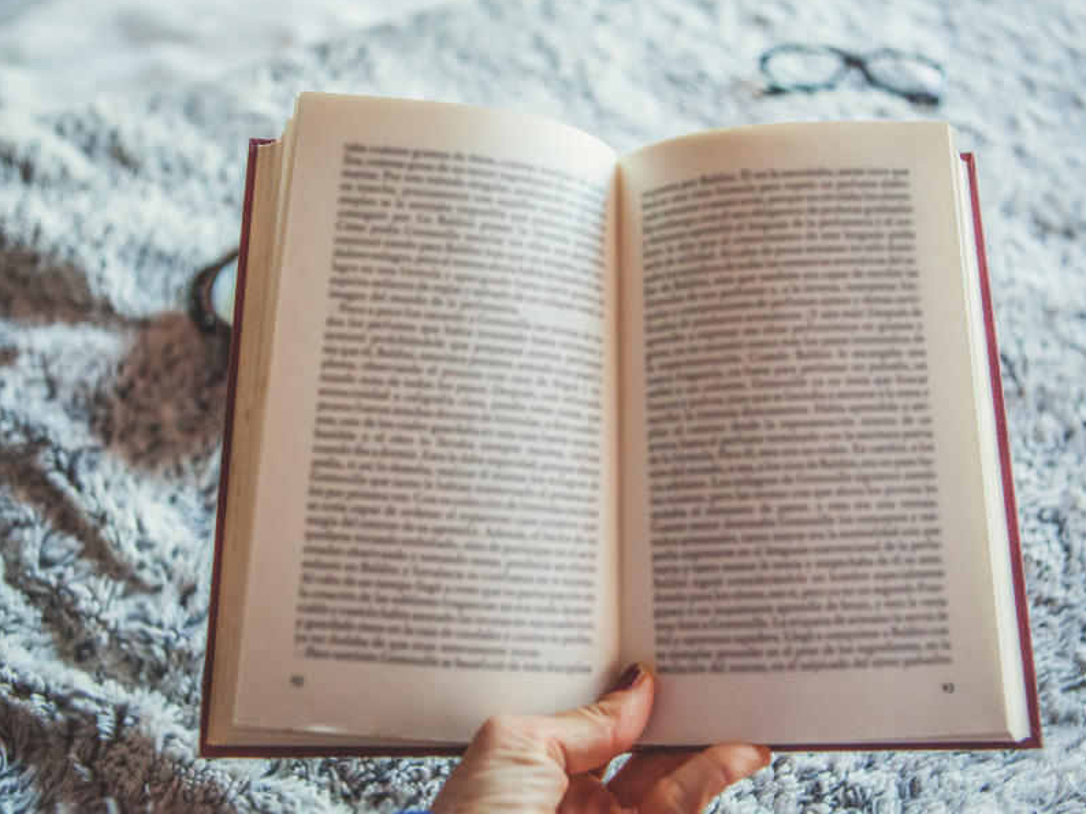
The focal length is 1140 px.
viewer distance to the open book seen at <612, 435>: 438 millimeters.
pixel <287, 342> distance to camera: 423 millimeters.
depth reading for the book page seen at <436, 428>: 417 millimeters.
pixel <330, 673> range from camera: 405 millimeters.
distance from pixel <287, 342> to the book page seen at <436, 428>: 65 millimeters.
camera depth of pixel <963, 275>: 439 millimeters.
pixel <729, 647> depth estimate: 418 millimeters.
